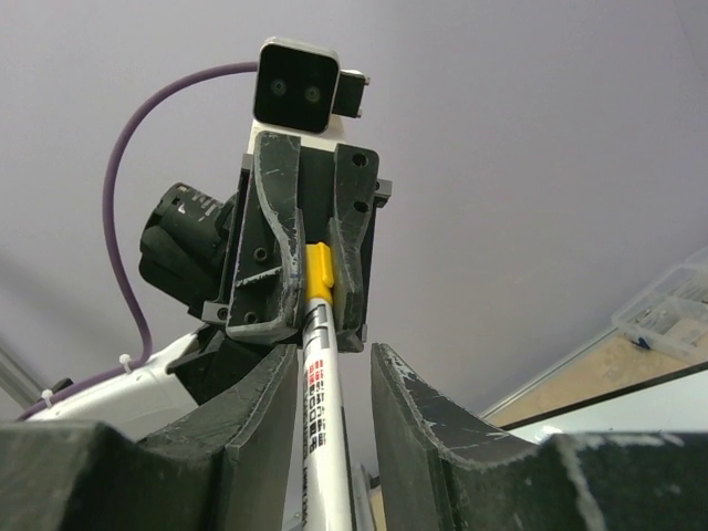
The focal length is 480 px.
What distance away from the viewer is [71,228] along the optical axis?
0.633 m

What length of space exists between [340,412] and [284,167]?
13.8cm

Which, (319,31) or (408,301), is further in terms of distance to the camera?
(408,301)

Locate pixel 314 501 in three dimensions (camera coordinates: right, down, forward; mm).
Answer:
(-8, 47, 95)

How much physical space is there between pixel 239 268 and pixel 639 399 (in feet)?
1.073

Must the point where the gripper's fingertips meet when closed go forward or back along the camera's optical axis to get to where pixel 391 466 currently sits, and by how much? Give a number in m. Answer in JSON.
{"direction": "back", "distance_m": 0.070}

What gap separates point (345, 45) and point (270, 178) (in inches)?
18.56

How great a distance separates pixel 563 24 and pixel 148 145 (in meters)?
0.571

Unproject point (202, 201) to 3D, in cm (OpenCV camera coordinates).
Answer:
(-9.8, -4.1, 30.7)

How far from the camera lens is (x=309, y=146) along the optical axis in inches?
9.81

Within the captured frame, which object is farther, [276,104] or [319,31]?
[319,31]

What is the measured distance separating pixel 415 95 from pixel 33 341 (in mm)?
637

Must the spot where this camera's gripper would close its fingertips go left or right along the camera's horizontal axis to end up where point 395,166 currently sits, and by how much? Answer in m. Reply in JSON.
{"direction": "right", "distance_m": 0.064}

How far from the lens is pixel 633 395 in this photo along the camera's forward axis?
1.227 ft

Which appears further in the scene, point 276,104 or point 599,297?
point 599,297

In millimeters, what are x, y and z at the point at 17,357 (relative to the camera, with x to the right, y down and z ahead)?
(-488, 134, 670)

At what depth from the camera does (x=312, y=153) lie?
0.811ft

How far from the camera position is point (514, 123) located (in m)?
0.671

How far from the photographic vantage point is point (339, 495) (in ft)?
0.313

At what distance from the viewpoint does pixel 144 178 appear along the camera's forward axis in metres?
0.629

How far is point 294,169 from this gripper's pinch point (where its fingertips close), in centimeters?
10.8

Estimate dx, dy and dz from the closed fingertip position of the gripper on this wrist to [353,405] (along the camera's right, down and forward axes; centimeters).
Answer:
(0.6, 19.4, 61.3)

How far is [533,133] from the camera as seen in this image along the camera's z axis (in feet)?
2.220

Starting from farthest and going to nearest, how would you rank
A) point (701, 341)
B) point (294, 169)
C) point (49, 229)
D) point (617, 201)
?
point (617, 201) → point (49, 229) → point (701, 341) → point (294, 169)

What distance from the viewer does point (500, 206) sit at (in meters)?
0.698

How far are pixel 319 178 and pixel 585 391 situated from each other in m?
0.566

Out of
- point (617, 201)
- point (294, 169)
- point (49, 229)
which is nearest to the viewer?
point (294, 169)
